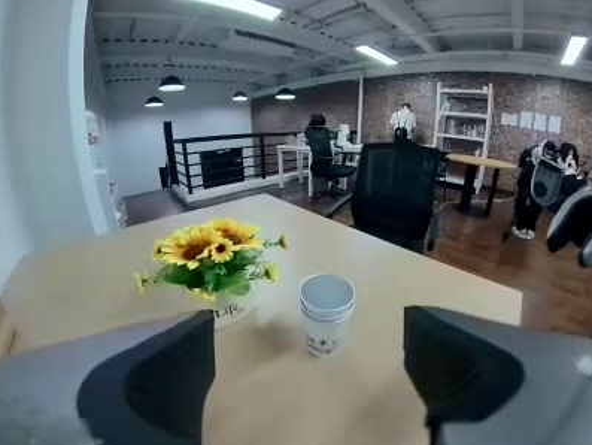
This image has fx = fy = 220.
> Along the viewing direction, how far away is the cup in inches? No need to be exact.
roughly 10 inches
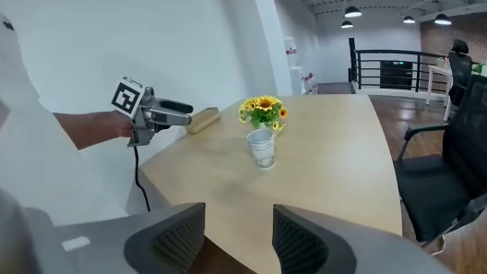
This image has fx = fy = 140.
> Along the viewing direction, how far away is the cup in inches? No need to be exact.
roughly 15 inches
